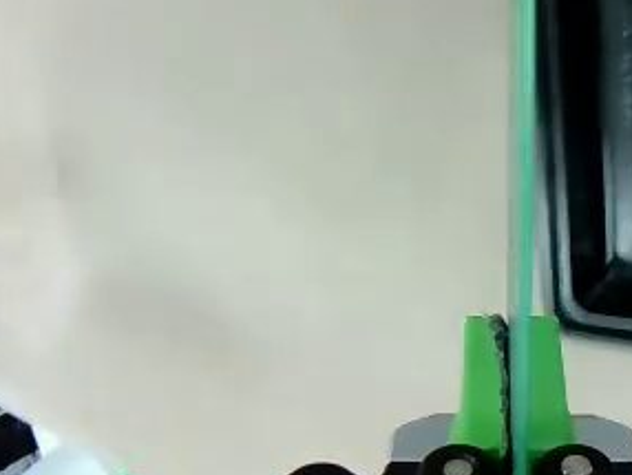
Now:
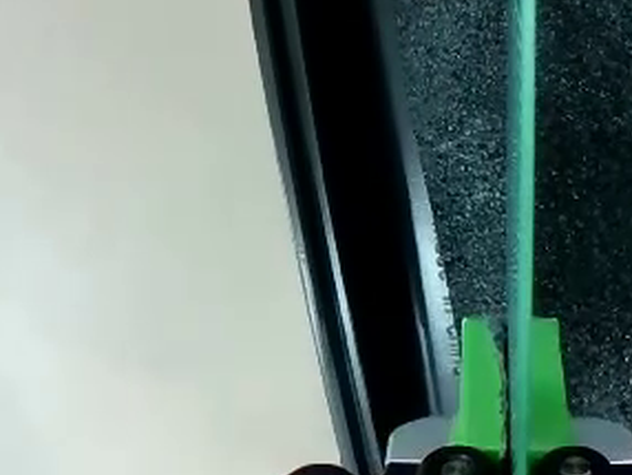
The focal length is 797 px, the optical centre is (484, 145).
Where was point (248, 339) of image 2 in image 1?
[468, 99]
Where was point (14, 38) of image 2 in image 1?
out of view
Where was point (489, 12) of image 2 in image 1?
out of view
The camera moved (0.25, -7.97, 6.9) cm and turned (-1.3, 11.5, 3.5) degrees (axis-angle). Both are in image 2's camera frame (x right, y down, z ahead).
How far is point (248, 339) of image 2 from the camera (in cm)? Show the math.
In image 1: (468, 99)
Lens distortion: too large to triangulate
Depth ≈ 22.6 cm
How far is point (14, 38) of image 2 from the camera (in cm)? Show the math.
In image 1: out of view, so can't triangulate
Depth ≈ 22.3 cm
